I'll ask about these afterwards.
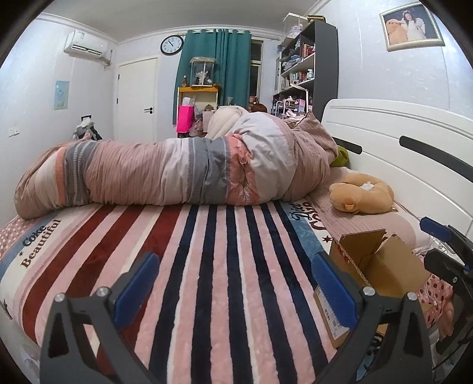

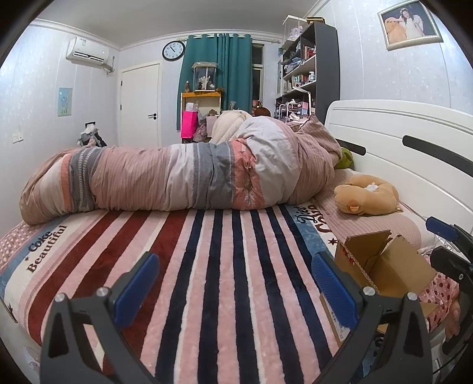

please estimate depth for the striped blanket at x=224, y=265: 44.7 cm
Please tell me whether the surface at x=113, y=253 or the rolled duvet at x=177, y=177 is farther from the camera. The rolled duvet at x=177, y=177
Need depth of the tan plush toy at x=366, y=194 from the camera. 52.5 cm
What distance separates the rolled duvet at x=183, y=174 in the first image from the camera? 61.1 cm
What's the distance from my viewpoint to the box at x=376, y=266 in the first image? 29.8 cm
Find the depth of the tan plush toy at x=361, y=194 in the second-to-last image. 53.5 cm
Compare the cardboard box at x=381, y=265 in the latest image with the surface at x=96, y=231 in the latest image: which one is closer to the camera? The cardboard box at x=381, y=265 in the latest image
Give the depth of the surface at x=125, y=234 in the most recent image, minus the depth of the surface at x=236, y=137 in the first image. -20.9 cm
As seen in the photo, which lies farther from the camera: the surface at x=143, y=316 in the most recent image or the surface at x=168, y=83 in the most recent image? The surface at x=168, y=83 in the most recent image
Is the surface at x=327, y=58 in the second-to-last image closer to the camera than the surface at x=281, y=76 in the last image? Yep
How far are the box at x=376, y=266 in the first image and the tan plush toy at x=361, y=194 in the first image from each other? 32.0 cm
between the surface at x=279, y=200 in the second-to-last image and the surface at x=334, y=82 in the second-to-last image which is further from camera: The surface at x=334, y=82 in the second-to-last image
